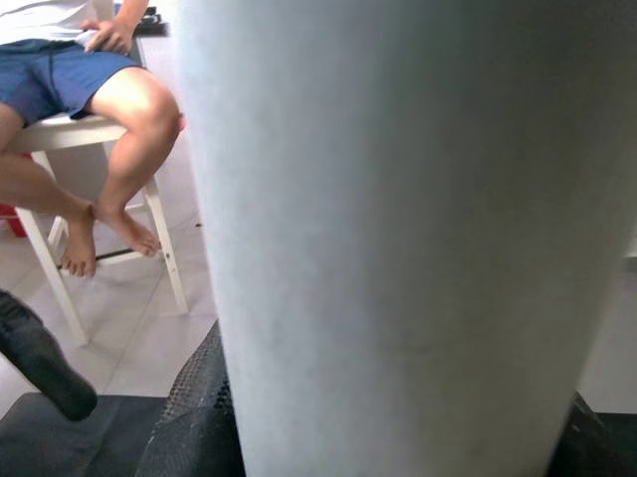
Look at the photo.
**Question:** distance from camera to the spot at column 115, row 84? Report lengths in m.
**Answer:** 0.864

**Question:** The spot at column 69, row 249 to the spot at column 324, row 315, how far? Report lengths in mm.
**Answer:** 1220

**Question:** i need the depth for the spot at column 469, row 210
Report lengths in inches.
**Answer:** 1.9

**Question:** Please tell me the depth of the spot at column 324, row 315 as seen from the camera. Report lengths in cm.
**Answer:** 5.5

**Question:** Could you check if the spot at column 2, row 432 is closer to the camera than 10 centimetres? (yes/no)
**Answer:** no

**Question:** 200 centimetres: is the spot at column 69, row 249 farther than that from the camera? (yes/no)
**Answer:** no

